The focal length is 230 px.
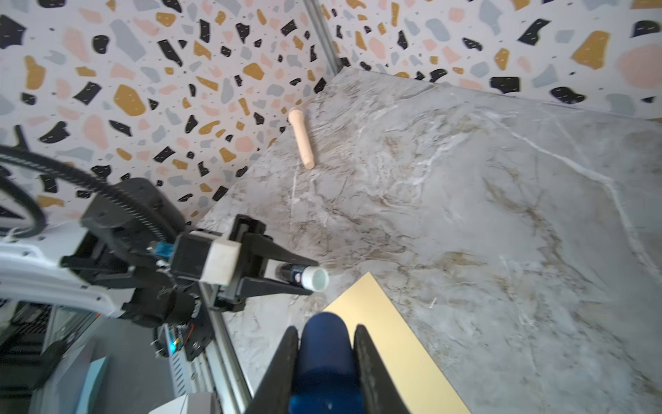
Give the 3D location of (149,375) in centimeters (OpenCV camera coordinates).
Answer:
(-38.3, 34.7, 50.5)

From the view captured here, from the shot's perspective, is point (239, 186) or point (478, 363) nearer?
point (478, 363)

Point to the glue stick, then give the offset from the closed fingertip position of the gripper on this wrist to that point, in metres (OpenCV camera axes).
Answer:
(308, 278), offset (-0.018, 0.024, 0.156)

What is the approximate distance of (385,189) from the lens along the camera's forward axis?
0.477 meters

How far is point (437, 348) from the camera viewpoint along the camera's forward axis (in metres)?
0.317

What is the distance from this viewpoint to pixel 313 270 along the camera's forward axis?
25.2cm

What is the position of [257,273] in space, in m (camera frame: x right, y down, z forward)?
(-0.077, 0.073, 0.264)

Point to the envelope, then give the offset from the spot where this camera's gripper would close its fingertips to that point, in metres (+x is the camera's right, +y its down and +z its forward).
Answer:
[394, 341], offset (0.101, 0.137, 0.246)

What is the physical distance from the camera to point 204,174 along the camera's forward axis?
2.418 ft

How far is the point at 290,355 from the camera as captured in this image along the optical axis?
76 mm

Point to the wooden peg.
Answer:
(303,139)

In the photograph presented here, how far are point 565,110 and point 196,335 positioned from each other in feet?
2.640

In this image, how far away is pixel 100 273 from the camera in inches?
10.74

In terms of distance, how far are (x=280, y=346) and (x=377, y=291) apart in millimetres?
332

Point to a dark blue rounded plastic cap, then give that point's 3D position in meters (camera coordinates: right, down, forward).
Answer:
[324, 351], at (0.000, 0.045, 0.075)

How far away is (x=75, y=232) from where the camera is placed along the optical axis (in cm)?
27.5

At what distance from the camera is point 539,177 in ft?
1.197

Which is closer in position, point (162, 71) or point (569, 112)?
point (569, 112)

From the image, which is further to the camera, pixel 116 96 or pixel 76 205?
pixel 76 205

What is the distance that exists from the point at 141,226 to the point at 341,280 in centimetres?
30.8

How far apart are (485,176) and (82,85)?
0.845 m
